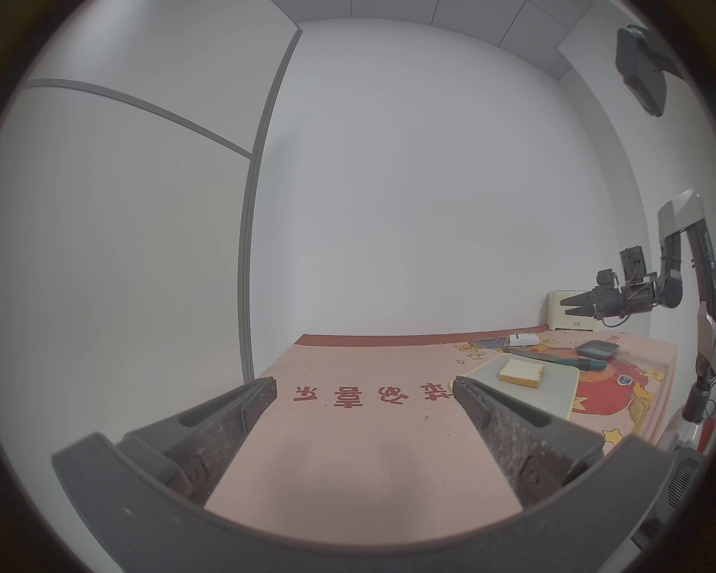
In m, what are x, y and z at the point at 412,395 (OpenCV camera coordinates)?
(0.084, 0.174, 0.278)

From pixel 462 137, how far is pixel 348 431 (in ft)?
3.450

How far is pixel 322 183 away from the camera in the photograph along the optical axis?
2.138 feet

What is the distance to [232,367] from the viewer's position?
27.5 centimetres

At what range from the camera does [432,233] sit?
2.159 ft

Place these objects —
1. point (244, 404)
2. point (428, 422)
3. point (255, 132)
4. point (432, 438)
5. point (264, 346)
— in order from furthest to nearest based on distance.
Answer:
point (264, 346)
point (255, 132)
point (428, 422)
point (432, 438)
point (244, 404)

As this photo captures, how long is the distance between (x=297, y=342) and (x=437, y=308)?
0.481 metres

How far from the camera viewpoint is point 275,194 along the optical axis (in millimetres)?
648

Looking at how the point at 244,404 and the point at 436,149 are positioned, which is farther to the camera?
the point at 436,149

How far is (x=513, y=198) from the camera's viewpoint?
0.662 metres

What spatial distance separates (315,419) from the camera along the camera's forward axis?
0.727 ft

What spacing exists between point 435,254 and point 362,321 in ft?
1.134

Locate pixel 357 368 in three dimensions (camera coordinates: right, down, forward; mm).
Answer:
(-4, 172, 388)

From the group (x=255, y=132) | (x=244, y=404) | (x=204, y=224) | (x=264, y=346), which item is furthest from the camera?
(x=264, y=346)

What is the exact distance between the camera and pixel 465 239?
2.166 feet

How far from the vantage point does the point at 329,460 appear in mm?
154

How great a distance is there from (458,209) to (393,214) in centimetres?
25.8

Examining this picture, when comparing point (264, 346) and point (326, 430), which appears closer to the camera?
point (326, 430)

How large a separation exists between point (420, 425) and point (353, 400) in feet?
0.350

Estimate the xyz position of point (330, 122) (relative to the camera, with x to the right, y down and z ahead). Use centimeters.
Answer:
(-11.8, -67.7, 65.2)

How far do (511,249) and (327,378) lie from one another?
820 millimetres

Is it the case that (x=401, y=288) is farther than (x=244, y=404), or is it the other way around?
(x=401, y=288)

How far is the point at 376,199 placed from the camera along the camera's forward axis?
2.147ft
